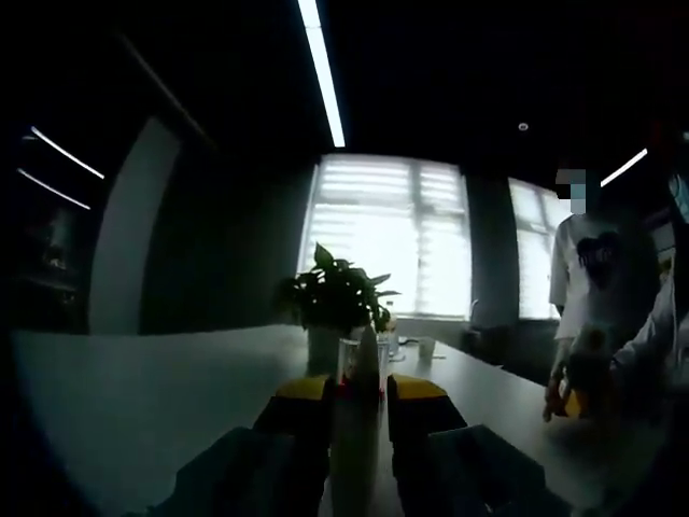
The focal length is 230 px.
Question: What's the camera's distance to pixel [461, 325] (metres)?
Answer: roughly 2.09 meters

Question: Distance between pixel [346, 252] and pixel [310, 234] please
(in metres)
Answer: roughly 0.44 meters

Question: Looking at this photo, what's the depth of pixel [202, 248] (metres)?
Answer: roughly 2.29 meters

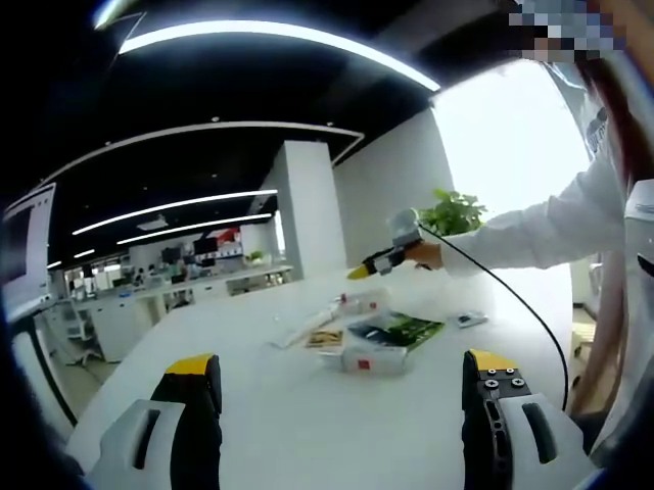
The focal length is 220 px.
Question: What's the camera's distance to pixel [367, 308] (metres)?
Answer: roughly 0.49 meters

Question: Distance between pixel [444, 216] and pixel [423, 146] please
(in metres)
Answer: roughly 1.73 meters

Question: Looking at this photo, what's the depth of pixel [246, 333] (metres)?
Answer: roughly 0.42 meters

